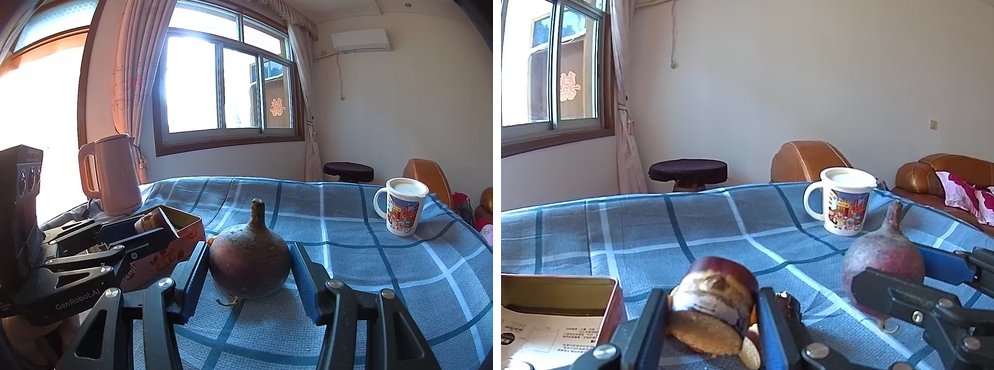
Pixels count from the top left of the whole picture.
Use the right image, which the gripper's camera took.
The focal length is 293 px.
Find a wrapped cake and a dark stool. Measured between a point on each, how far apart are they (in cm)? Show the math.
Wrapped cake: at (713, 311), depth: about 10.3 cm
Dark stool: at (688, 172), depth: about 206.1 cm
Gap across the image: about 41.8 cm
Depth gap = 206.1 - 10.3 = 195.8 cm
Total distance = sqrt(gap across the image^2 + depth gap^2) = sqrt(41.8^2 + 195.8^2) = 200.2 cm
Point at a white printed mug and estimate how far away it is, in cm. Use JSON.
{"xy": [845, 201], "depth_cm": 43.5}
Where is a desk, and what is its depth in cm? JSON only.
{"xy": [701, 230], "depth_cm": 44.7}
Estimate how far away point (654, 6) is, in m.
2.13
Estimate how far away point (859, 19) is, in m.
1.92
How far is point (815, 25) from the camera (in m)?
2.02
